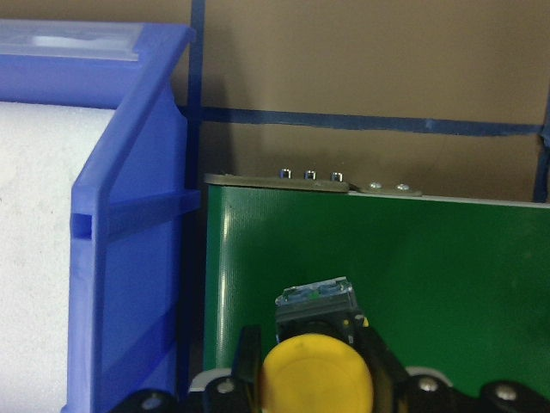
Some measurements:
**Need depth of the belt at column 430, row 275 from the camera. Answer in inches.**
8.4

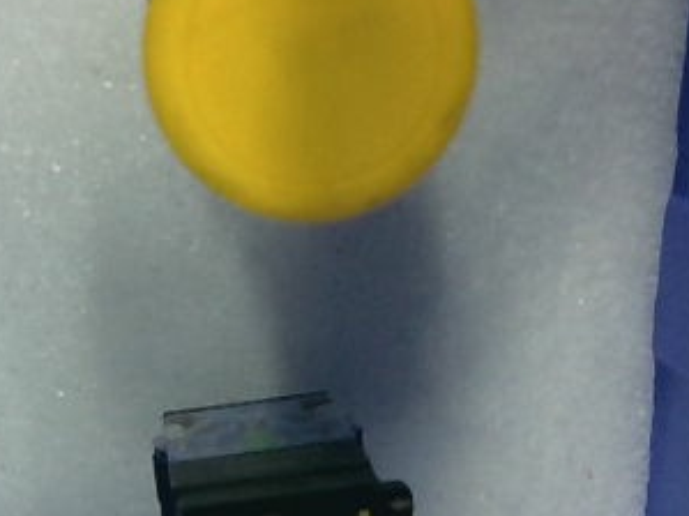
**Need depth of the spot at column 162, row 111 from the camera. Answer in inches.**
4.8

